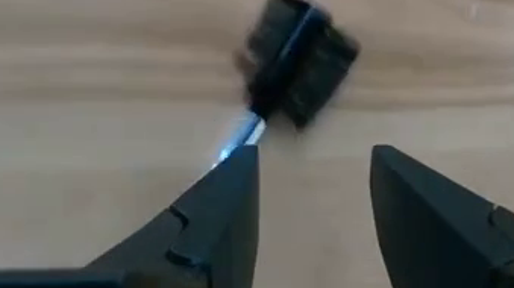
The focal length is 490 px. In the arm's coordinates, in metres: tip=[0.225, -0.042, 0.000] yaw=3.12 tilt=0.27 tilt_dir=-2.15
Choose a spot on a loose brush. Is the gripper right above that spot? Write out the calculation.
Loose brush: at (290, 65)
Spot straight below the gripper: (307, 142)
Gap right in the image ≈ -0.004 m
Gap up in the image ≈ 0.020 m
Image right, in the arm's axes = (cos(yaw), sin(yaw)) = (cos(3.12), sin(3.12)) = (-1.000, 0.022)
Image up, in the arm's axes = (-sin(yaw), cos(yaw)) = (-0.022, -1.000)
Move = gap right × image right + gap up × image up = -0.004 × (-1.000, 0.022) + 0.020 × (-0.022, -1.000) = (0.004, -0.020) m
Target = tip + move = (0.225, -0.042) + (0.004, -0.020) = (0.229, -0.062) m
Distance to move = √(0.004² + (-0.020)²) = 0.02040 m
Lined up (within 0.02 m)? 0.02040 ≥ 0.02, so no
